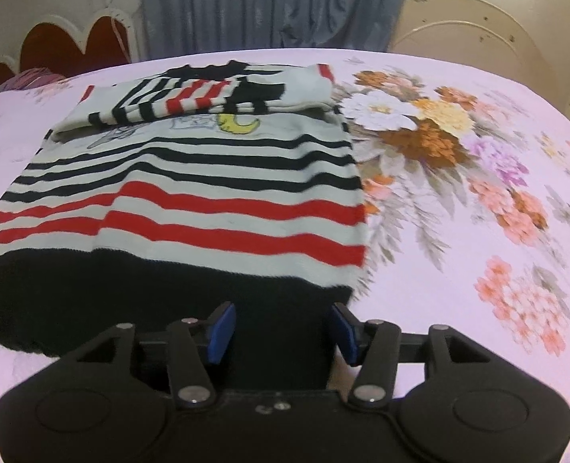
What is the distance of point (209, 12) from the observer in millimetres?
1278

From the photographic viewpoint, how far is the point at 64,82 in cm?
56.9

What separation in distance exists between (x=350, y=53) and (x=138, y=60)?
147.8 centimetres

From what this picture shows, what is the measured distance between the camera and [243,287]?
0.184 metres

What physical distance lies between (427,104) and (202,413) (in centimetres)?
51.8

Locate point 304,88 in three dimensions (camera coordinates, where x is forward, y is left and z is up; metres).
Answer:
(0.409, -0.030, 0.214)

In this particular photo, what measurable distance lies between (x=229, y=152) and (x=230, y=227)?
106 millimetres

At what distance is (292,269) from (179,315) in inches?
3.09

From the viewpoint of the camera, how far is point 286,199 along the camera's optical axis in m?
0.241

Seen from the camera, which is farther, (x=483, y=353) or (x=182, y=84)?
(x=182, y=84)

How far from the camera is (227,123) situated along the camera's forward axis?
33.5 cm

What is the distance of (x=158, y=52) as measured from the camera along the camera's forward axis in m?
1.407

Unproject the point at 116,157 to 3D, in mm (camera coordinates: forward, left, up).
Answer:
(290, 190, 85)

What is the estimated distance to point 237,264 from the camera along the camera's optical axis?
0.196 meters

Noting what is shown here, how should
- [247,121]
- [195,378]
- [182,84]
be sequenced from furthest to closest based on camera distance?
[182,84], [247,121], [195,378]

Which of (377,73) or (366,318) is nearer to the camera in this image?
(366,318)

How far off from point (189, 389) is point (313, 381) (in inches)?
4.05

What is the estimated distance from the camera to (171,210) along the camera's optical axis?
0.228m

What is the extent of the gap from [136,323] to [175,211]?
0.325 ft

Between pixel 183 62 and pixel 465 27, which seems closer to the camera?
pixel 183 62

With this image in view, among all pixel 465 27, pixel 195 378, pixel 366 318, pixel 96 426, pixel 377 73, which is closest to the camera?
pixel 96 426

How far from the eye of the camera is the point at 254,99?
373 millimetres

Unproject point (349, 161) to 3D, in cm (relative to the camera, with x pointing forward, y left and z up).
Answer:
(27.9, -6.3, 6.9)
